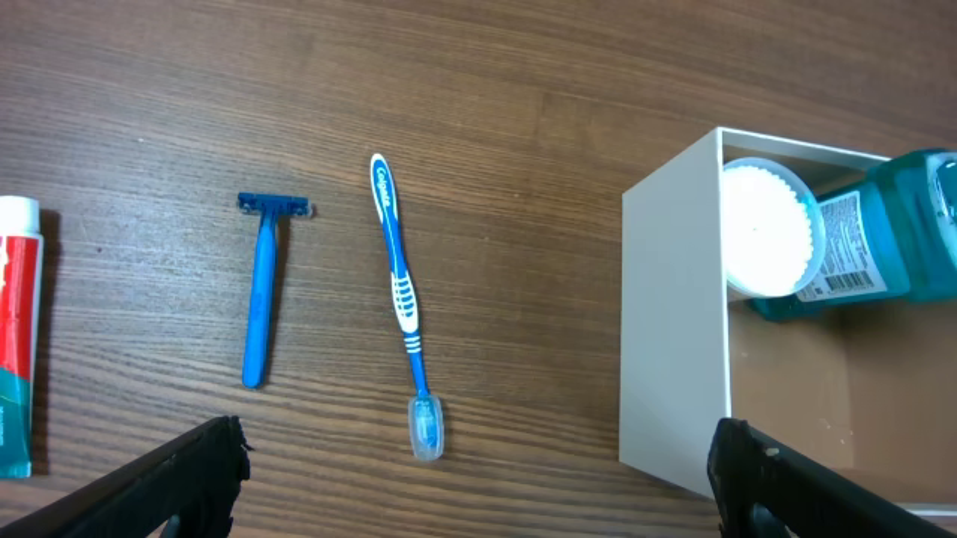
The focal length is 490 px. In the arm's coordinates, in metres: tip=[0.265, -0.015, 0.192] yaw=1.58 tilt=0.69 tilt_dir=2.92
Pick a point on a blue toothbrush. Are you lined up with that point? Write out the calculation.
Blue toothbrush: pixel (426, 428)
Where the gripper would land, going straight down: (413, 397)
Gap right in the picture ≈ 0.007 m
Gap up in the picture ≈ -0.016 m
Picture right, in the arm's axes = (cos(yaw), sin(yaw)) = (cos(1.58), sin(1.58)) = (-0.009, 1.000)
Picture up, in the arm's axes = (-sin(yaw), cos(yaw)) = (-1.000, -0.009)
Move = gap right × picture right + gap up × picture up = 0.007 × (-0.009, 1.000) + (-0.016) × (-1.000, -0.009) = (0.016, 0.007) m
New position = tip + move = (0.265, -0.015) + (0.016, 0.007) = (0.281, -0.008) m
Length of the move = √(0.016² + 0.007²) = 0.017 m
Lined up (within 0.02 m)? 0.017 < 0.02, so yes
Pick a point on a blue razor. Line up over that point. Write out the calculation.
Blue razor: pixel (274, 206)
Where the gripper would land, going straight down: (413, 397)
Gap right in the picture ≈ -0.087 m
Gap up in the picture ≈ 0.109 m
Picture right, in the arm's axes = (cos(yaw), sin(yaw)) = (cos(1.58), sin(1.58)) = (-0.009, 1.000)
Picture up, in the arm's axes = (-sin(yaw), cos(yaw)) = (-1.000, -0.009)
Move = gap right × picture right + gap up × picture up = -0.087 × (-0.009, 1.000) + 0.109 × (-1.000, -0.009) = (-0.108, -0.088) m
New position = tip + move = (0.265, -0.015) + (-0.108, -0.088) = (0.157, -0.103) m
Length of the move = √((-0.108)² + (-0.088)²) = 0.139 m
Lined up before the move (within 0.02 m)? 0.139 ≥ 0.02, so no
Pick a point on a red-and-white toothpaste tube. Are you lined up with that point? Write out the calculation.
Red-and-white toothpaste tube: pixel (21, 239)
Where the gripper would land, going straight down: (413, 397)
Gap right in the picture ≈ -0.207 m
Gap up in the picture ≈ 0.079 m
Picture right, in the arm's axes = (cos(yaw), sin(yaw)) = (cos(1.58), sin(1.58)) = (-0.009, 1.000)
Picture up, in the arm's axes = (-sin(yaw), cos(yaw)) = (-1.000, -0.009)
Move = gap right × picture right + gap up × picture up = -0.207 × (-0.009, 1.000) + 0.079 × (-1.000, -0.009) = (-0.077, -0.208) m
New position = tip + move = (0.265, -0.015) + (-0.077, -0.208) = (0.188, -0.223) m
Length of the move = √((-0.077)² + (-0.208)²) = 0.222 m
Lined up (within 0.02 m)? 0.222 ≥ 0.02, so no
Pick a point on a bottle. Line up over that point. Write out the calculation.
Bottle: pixel (888, 215)
Where the gripper would land, going straight down: (413, 397)
Gap right in the picture ≈ 0.235 m
Gap up in the picture ≈ 0.096 m
Picture right, in the arm's axes = (cos(yaw), sin(yaw)) = (cos(1.58), sin(1.58)) = (-0.009, 1.000)
Picture up, in the arm's axes = (-sin(yaw), cos(yaw)) = (-1.000, -0.009)
Move = gap right × picture right + gap up × picture up = 0.235 × (-0.009, 1.000) + 0.096 × (-1.000, -0.009) = (-0.098, 0.234) m
New position = tip + move = (0.265, -0.015) + (-0.098, 0.234) = (0.167, 0.219) m
Length of the move = √((-0.098)² + 0.234²) = 0.254 m
Lined up before the move (within 0.02 m)? 0.254 ≥ 0.02, so no
